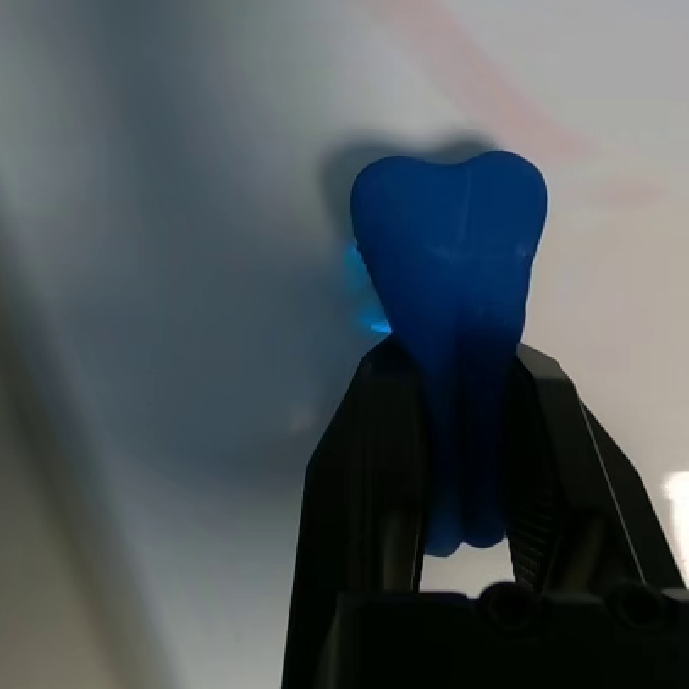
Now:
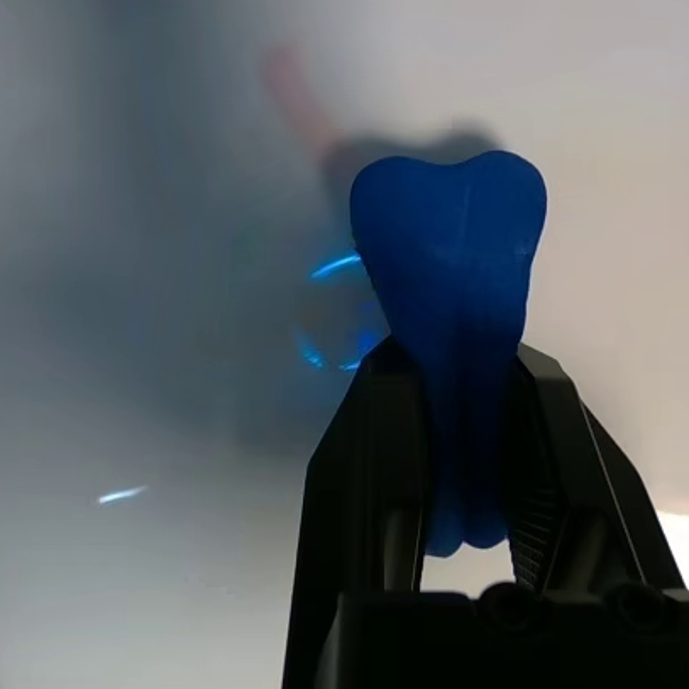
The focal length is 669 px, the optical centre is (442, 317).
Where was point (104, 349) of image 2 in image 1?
[142, 347]
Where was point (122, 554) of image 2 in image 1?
[187, 546]
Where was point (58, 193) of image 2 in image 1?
[79, 204]
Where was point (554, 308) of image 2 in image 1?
[569, 244]
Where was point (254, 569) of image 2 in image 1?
hidden
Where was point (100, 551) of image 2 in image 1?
[166, 546]
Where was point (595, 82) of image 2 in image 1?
[572, 15]
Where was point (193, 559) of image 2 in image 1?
[256, 543]
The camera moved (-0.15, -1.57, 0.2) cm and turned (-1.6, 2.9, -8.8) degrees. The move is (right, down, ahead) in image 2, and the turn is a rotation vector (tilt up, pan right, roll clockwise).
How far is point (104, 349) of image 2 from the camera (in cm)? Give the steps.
Same point in image 1: (142, 347)
Lens distortion: small
Without the rotation = (142, 347) rotated by (1.6, -2.9, 8.8) degrees = (101, 279)
Parallax in y = 279 − 349 = -70 px
Pixels from centre = 279 − 317 = -38 px
Depth = (focal length × move down − pixels from centre × move ahead) ÷ parallax = (669 × (-1.57) − (-38) × 0.2) ÷ (-70) = (-1050.33 − (-7.6)) ÷ (-70) = -1042.73 ÷ (-70) = 14.9 cm
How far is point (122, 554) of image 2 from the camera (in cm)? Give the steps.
Same point in image 1: (187, 546)
Lens distortion: small
Without the rotation = (187, 546) rotated by (1.6, -2.9, 8.8) degrees = (119, 485)
Parallax in y = 485 − 554 = -69 px
Pixels from centre = 485 − 317 = 168 px
Depth = (focal length × move down − pixels from centre × move ahead) ÷ parallax = (669 × (-1.57) − 168 × 0.2) ÷ (-69) = (-1050.33 − 33.6) ÷ (-69) = -1083.93 ÷ (-69) = 15.7 cm
